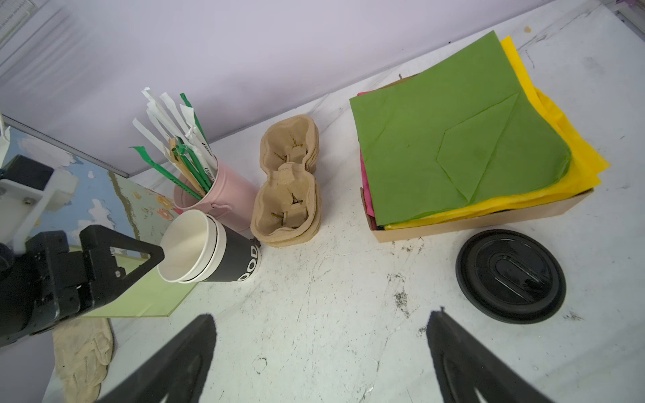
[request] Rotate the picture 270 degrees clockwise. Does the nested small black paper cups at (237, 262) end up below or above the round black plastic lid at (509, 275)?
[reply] Below
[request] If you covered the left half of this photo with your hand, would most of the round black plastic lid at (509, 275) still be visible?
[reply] Yes
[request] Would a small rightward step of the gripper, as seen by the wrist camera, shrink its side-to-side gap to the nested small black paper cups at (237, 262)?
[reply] No
